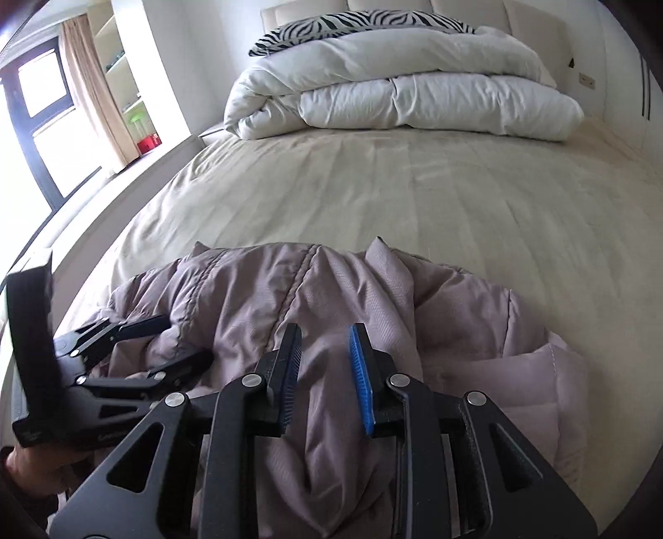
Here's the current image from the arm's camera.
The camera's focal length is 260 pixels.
**Question:** Say whether the spot at column 147, row 138 sits closer to the lens than the spot at column 508, row 149 does. Yes or no?
**Answer:** No

**Question:** Does the spot at column 397, row 392 appear deeper in the image than the spot at column 343, row 226? Yes or no?
**Answer:** No

**Question:** Report the point-to-point distance between the spot at column 343, row 226 and the spot at column 480, row 360. I need it in mm. Just the number.
**Answer:** 217

**Question:** Is the spot at column 280, row 49 at less than 1000 millimetres from the camera? Yes or no?
**Answer:** Yes

**Question:** The spot at column 210, row 129 — depth (mm)? Just the number.
**Answer:** 1379

**Question:** How far does the camera sit from the spot at column 480, row 360 (mm)? Just the number.
**Answer:** 128

